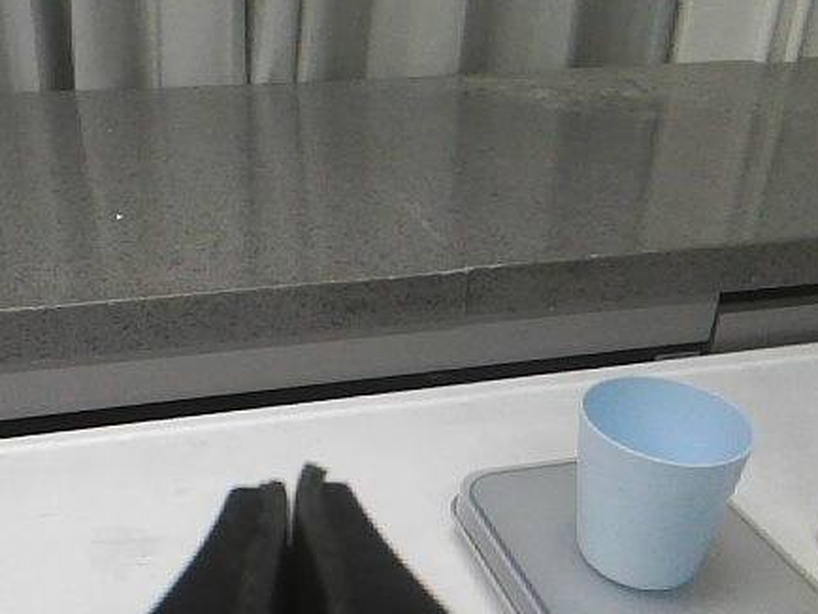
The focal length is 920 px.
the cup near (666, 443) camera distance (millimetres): 456
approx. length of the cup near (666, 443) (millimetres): 101
